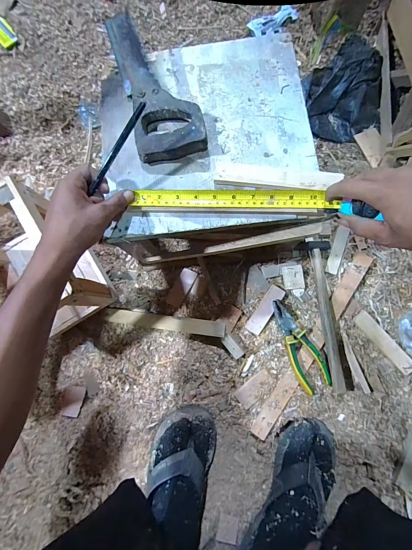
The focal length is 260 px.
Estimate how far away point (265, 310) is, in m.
0.504
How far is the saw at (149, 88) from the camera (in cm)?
39.0
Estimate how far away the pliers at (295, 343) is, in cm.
48.5
